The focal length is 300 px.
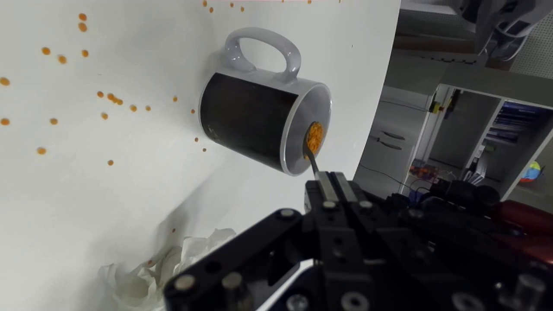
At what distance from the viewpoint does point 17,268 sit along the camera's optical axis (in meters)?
0.197

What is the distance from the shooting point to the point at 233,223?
0.408 m

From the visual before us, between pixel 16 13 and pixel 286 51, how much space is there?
0.163 metres

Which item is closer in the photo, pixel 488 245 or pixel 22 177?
pixel 488 245

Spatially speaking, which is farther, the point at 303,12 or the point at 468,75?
the point at 468,75

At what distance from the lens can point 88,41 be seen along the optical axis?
0.610 feet

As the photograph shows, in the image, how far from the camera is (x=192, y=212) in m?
0.327

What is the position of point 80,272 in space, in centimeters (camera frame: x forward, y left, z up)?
(23.7, 15.4, -9.4)

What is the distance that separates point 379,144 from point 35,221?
251.0 centimetres

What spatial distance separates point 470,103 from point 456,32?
62.0 centimetres

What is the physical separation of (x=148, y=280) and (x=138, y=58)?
201mm

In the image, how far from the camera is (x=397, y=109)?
86.56 inches

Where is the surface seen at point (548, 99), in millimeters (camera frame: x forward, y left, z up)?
(1859, -1733, 349)

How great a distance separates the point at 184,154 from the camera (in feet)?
0.942

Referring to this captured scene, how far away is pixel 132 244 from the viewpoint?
0.271 metres

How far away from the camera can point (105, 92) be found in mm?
205

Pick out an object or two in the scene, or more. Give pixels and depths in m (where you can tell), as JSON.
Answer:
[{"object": "thin metal spoon", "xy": [312, 162]}, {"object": "dark-panelled mug", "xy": [250, 118], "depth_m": 0.245}]

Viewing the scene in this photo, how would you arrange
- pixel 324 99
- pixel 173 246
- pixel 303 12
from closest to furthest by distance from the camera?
pixel 324 99 < pixel 173 246 < pixel 303 12
